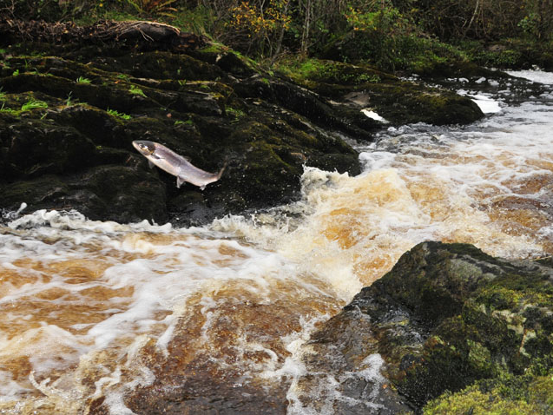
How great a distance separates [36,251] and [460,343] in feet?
13.5

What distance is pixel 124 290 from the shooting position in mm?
4033

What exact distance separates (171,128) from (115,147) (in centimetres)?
93

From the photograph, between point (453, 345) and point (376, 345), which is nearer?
point (453, 345)

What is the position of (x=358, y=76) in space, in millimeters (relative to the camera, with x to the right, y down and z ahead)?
(2453, -3944, 13496)

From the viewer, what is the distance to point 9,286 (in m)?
3.85

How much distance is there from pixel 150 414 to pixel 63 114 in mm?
4865

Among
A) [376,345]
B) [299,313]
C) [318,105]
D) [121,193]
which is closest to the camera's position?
[376,345]

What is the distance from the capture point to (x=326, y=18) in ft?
55.0

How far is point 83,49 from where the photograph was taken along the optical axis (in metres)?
8.38

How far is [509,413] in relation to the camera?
1.82m

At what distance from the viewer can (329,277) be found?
15.5 ft

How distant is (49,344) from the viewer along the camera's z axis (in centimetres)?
314

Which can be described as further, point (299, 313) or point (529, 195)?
point (529, 195)

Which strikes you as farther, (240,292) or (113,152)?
(113,152)

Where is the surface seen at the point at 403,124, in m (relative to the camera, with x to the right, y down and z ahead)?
(3.01, -1.98, 10.71)

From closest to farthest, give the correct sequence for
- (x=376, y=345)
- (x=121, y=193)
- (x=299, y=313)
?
(x=376, y=345) < (x=299, y=313) < (x=121, y=193)

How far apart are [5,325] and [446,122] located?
1005 cm

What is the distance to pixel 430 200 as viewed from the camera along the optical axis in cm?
668

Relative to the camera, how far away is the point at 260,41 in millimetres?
14482

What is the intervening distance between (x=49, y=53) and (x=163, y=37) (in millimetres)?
2185

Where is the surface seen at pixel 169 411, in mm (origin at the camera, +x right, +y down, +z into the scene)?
(-616, 1178, 2525)

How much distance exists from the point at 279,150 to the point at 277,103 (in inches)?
93.3
